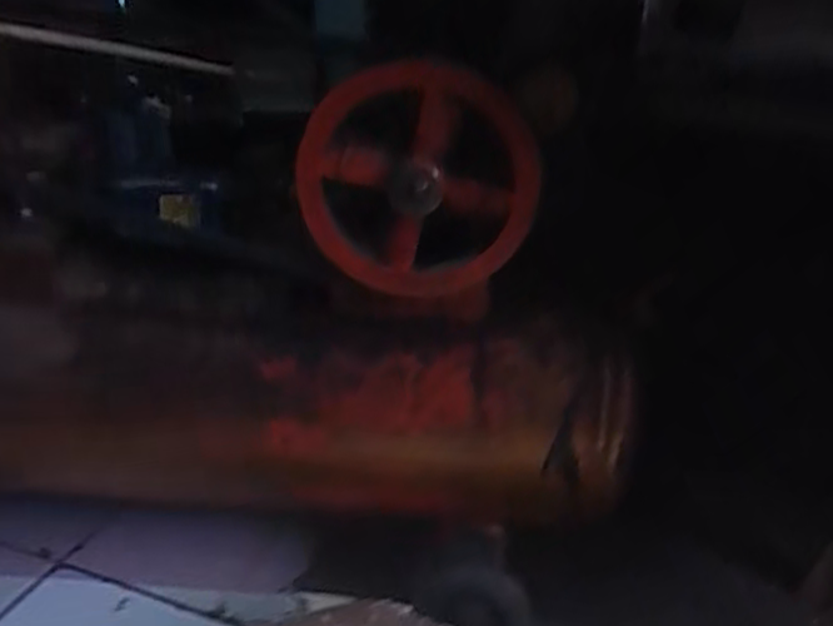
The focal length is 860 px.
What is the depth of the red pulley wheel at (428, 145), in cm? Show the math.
Endpoints: (294, 176), (541, 176)
Actual size ~ 15.9 cm
Size in pixels = 541 - 294 = 247 px
Depth = focal length * actual size / size in pixels = 860 * 15.9 / 247 = 55.4 cm
